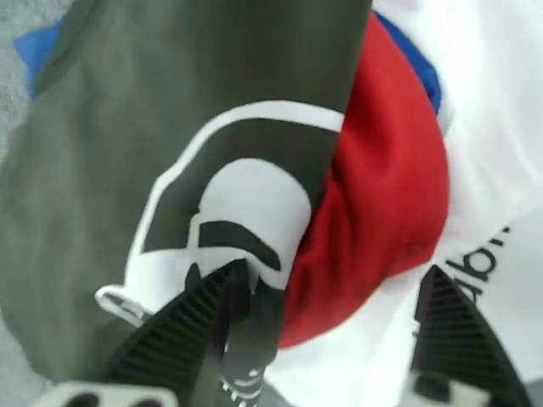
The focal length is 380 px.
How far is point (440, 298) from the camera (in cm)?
10.5
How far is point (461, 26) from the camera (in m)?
0.141
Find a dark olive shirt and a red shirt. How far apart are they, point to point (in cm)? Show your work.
Dark olive shirt: pixel (128, 127), depth ≈ 18.9 cm
Red shirt: pixel (382, 204), depth ≈ 15.2 cm
Gap in the image plane ≈ 11.9 cm
Depth gap = 18.9 - 15.2 = 3.7 cm
Total distance = sqrt(gap in the image plane^2 + depth gap^2) = sqrt(11.9^2 + 3.7^2) = 12.5 cm
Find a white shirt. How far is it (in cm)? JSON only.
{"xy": [492, 170], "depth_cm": 15.0}
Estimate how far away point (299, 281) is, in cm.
16.7
